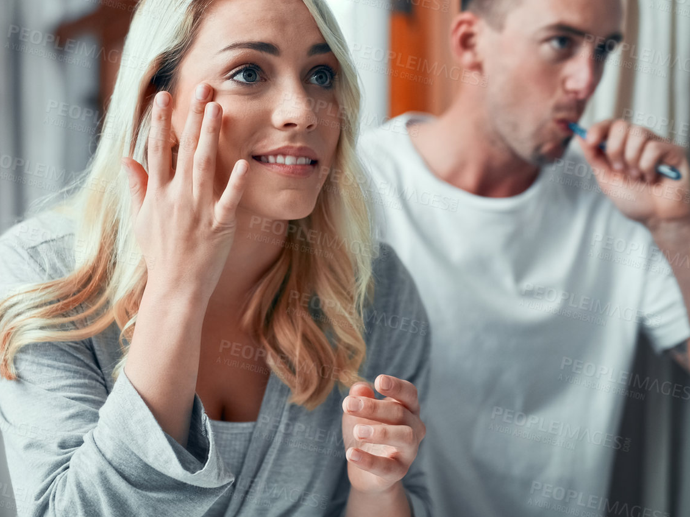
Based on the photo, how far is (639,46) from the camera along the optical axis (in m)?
0.95

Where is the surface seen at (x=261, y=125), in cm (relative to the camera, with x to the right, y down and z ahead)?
(-10, -16, 88)

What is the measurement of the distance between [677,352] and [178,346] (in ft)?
2.07

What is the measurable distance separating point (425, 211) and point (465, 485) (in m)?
0.40

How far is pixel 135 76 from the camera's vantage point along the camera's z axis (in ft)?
2.95

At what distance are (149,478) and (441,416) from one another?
459 millimetres

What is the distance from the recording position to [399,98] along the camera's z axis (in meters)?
1.11

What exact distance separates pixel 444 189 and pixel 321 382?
0.33 metres

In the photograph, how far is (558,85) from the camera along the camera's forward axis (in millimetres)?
986

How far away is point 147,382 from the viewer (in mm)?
761

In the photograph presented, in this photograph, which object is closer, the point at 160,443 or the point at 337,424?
the point at 160,443

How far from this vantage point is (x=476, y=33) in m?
1.04

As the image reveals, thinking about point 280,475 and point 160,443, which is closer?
point 160,443

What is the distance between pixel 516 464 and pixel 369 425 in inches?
12.2

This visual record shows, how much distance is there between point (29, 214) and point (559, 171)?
2.73 ft

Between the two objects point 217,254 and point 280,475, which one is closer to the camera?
point 217,254

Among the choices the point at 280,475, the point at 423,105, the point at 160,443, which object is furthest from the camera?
the point at 423,105

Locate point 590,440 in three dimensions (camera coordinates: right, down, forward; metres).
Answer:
(0.34, 0.25, 1.00)

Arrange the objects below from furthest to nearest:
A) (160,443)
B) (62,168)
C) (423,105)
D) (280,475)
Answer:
(62,168)
(423,105)
(280,475)
(160,443)

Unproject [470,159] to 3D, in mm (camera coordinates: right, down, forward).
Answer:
(183, -145, 1055)

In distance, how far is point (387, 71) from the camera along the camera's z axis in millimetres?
1130

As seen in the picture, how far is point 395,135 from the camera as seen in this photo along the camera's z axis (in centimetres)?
109

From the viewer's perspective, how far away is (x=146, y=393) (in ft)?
2.49
